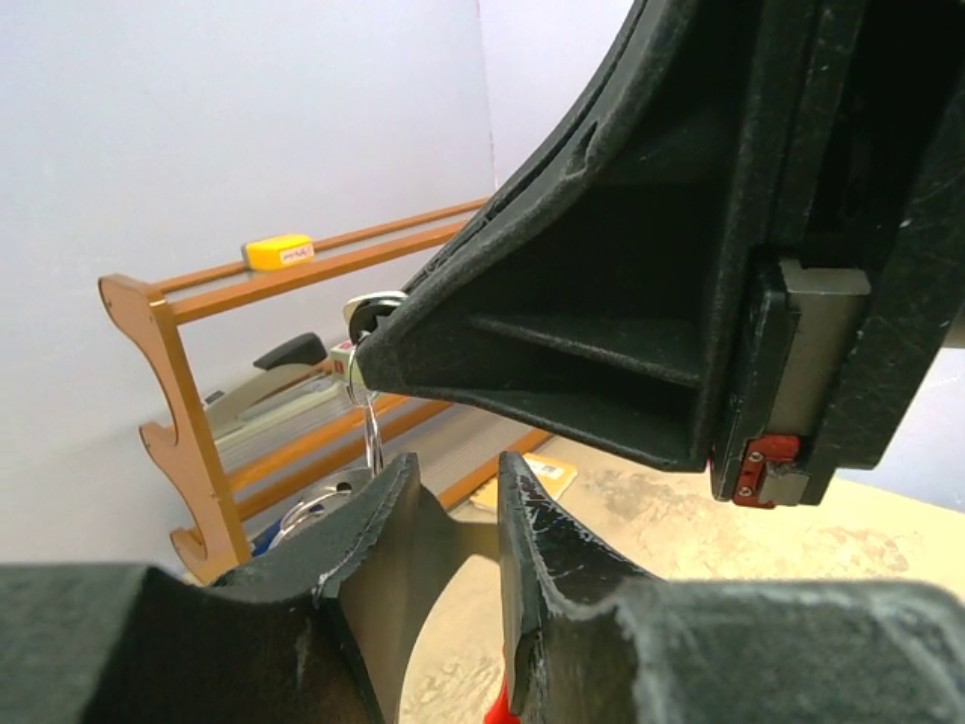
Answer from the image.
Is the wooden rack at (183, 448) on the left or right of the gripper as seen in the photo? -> Left.
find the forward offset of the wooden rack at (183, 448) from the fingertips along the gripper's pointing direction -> 6.6 inches.
